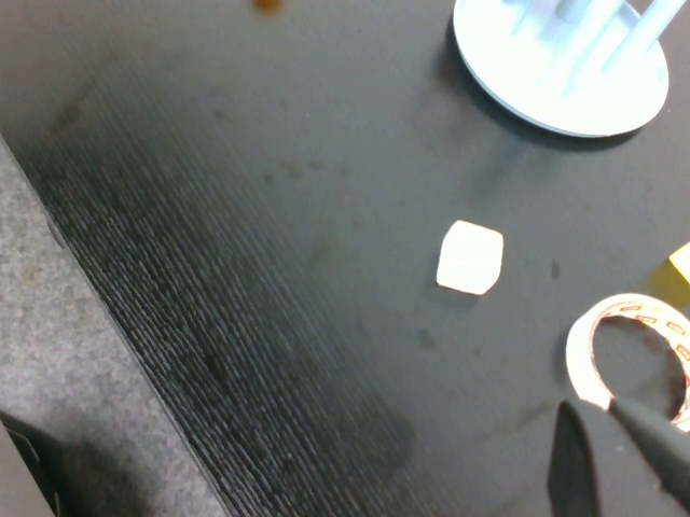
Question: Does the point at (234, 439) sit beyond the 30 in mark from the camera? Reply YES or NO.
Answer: NO

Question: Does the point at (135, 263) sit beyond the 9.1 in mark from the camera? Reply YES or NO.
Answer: YES

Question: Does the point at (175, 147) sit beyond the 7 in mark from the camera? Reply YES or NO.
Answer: YES

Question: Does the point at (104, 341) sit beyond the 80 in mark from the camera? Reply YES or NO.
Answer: NO

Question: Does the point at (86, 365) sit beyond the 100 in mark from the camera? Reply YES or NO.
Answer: NO

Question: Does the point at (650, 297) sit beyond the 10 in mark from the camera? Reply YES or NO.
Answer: YES

